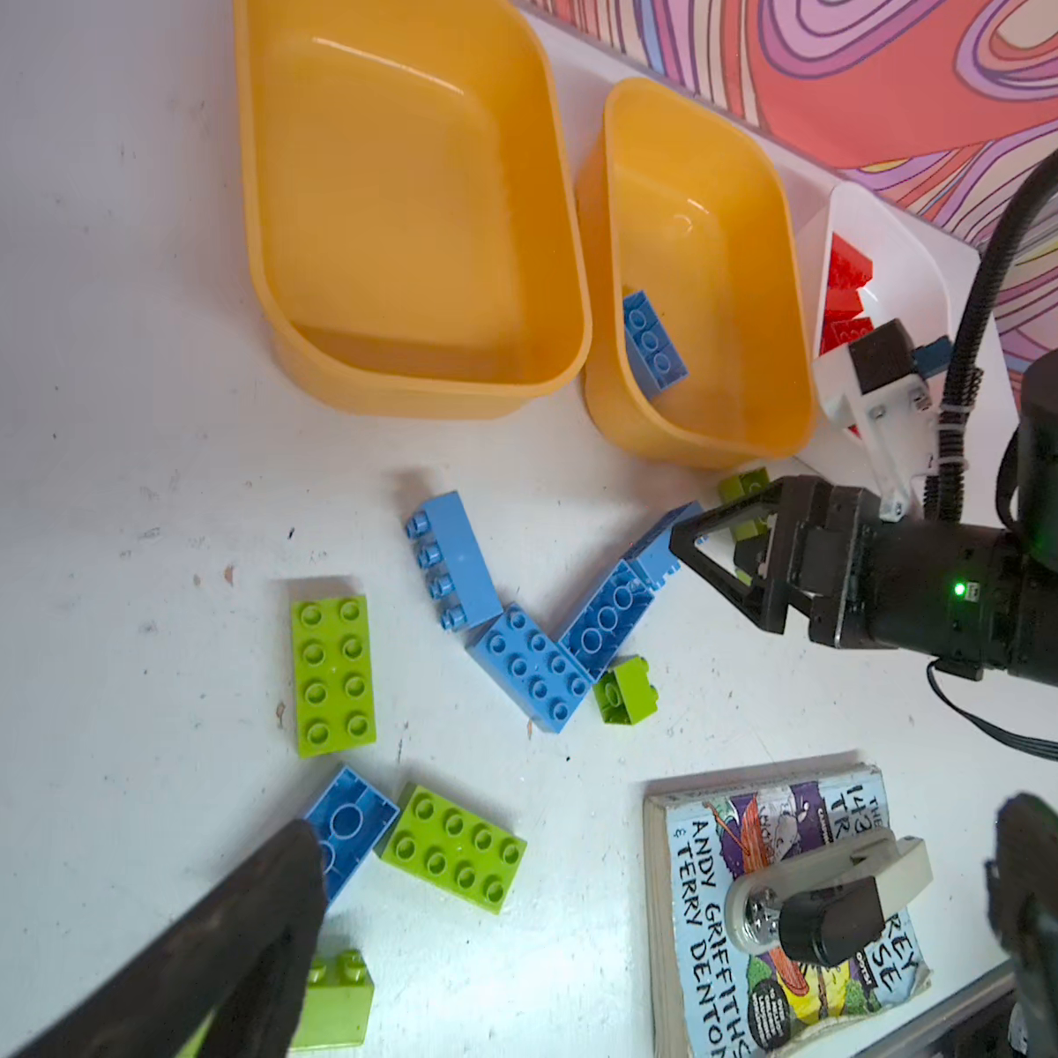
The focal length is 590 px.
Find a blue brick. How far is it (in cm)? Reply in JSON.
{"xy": [349, 817], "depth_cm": 25.8}
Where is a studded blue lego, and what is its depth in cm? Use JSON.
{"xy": [460, 585], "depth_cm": 29.4}
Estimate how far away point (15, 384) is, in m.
0.248
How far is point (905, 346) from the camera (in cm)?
28.0
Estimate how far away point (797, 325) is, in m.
0.432
